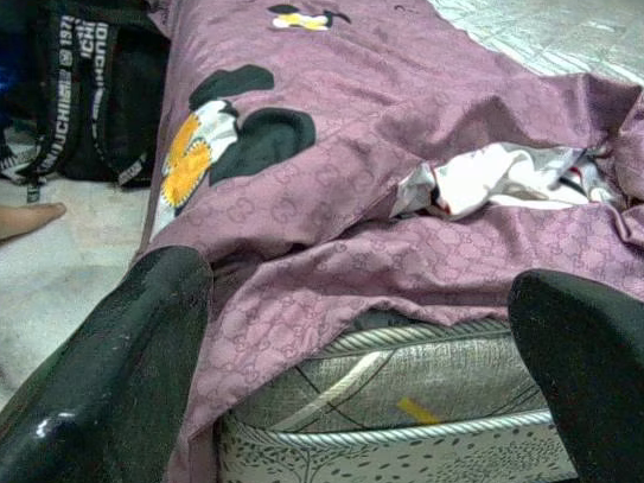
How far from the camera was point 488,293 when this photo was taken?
0.294 metres

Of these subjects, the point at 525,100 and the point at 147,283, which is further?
the point at 525,100

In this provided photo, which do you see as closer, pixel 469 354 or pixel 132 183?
pixel 469 354

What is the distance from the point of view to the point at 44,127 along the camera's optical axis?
1.041 m

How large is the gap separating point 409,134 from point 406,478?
253 millimetres

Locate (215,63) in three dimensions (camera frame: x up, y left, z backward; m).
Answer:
(0.216, 0.130, -0.591)

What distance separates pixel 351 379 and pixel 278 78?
0.363 m

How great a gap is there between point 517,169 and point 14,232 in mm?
925

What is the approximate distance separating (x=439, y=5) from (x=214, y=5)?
55.2cm

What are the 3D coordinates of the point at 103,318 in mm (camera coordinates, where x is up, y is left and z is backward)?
(-11, 31, -69)

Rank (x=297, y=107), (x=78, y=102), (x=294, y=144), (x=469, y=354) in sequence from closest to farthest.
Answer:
(x=469, y=354)
(x=294, y=144)
(x=297, y=107)
(x=78, y=102)

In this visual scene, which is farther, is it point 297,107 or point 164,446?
point 297,107

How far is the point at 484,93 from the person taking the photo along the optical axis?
0.371m

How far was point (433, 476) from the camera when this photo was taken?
36.1 centimetres

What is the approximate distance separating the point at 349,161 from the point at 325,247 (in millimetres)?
57

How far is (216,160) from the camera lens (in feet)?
1.368

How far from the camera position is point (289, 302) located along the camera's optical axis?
28.8cm

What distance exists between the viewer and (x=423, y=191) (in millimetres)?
338

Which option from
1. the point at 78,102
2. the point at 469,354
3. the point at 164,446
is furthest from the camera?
the point at 78,102

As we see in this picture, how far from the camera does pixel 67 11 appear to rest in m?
0.967

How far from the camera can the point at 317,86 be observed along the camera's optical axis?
1.714 feet

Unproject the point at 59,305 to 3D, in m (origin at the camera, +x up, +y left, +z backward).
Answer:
(-0.110, 0.451, -0.834)

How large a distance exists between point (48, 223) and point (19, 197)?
119mm
